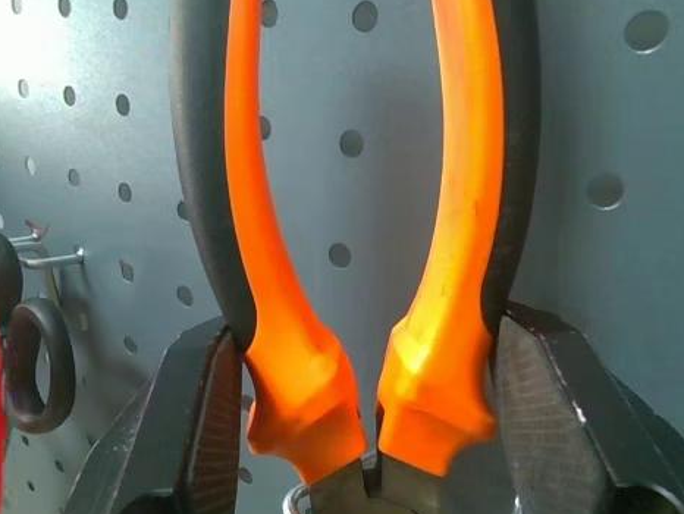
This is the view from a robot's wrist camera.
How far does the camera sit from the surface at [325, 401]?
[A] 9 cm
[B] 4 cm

A

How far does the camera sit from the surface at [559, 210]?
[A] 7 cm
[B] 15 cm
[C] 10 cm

C

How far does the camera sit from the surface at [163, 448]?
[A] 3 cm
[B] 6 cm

B

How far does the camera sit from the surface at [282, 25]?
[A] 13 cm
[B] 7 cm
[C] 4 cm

A

